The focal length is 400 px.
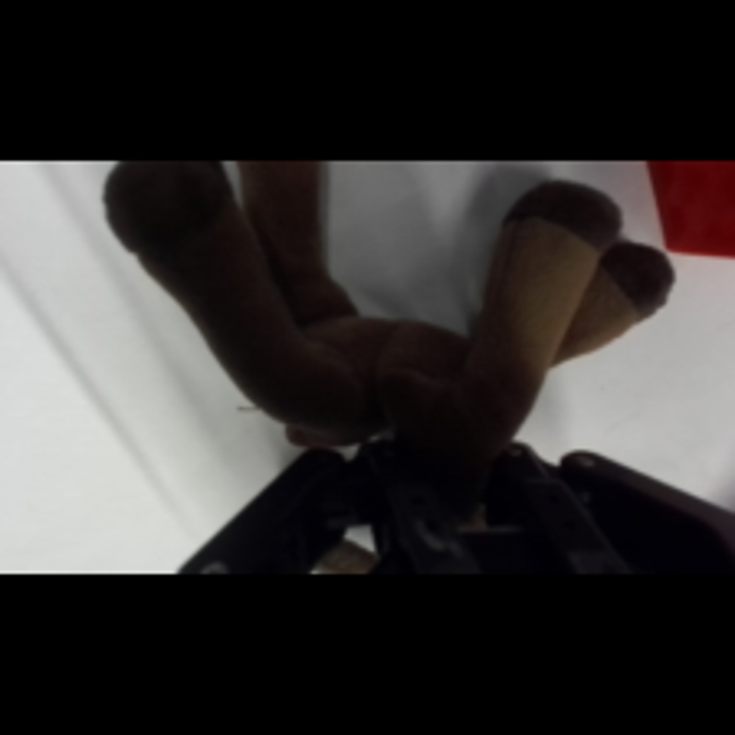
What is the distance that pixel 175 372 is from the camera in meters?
0.168

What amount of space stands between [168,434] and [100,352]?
4.4 centimetres

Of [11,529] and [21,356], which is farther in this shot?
[11,529]

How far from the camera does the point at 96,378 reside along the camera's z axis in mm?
168

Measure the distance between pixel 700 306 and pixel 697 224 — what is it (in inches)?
1.69

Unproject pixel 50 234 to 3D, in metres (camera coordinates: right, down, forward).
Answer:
(-0.120, -0.052, 0.150)

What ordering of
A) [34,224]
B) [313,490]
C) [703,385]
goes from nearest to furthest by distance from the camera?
1. [313,490]
2. [34,224]
3. [703,385]

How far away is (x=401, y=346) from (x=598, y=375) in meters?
0.102

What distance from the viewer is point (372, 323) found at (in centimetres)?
13.4

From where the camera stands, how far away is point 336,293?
5.68 inches

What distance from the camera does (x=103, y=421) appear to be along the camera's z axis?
17.4cm

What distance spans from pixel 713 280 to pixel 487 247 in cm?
9.5

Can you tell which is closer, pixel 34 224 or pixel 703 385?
pixel 34 224

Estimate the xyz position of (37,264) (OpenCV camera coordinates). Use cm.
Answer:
(-12.8, -4.2, 15.3)

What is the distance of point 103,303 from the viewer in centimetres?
15.8

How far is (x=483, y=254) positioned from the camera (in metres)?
0.158

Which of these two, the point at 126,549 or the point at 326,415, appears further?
the point at 126,549

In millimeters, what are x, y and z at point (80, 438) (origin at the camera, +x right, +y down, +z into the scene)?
(-128, 29, 177)

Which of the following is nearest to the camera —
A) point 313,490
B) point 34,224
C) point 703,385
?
point 313,490

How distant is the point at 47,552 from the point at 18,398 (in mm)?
82

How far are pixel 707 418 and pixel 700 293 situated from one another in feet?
0.195

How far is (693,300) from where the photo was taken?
16.4 cm

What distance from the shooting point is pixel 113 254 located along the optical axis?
0.501ft
